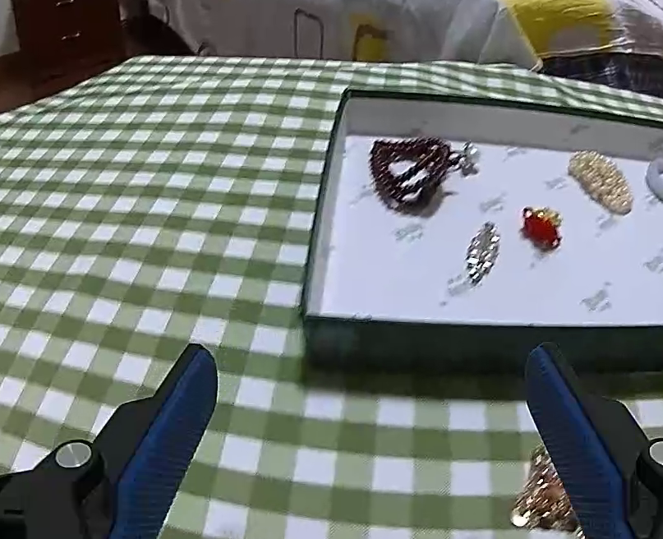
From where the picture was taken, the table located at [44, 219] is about 11.3 inches away.
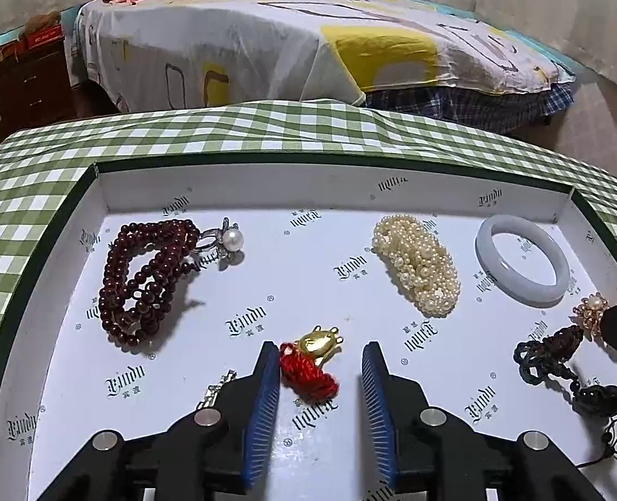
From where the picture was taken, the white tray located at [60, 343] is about 4.9 inches away.
